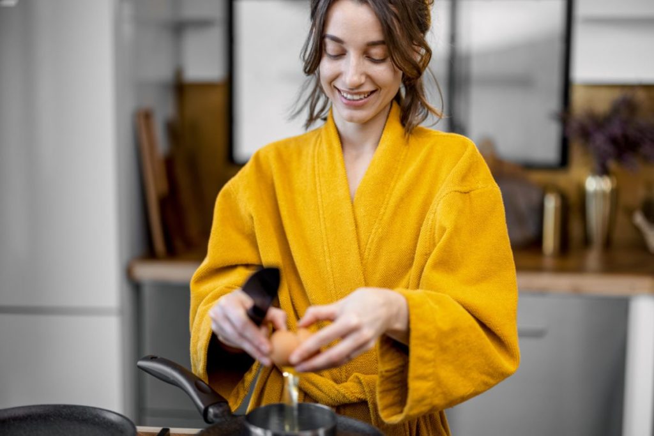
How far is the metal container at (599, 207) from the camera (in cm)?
255.1
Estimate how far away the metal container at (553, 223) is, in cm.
249.2
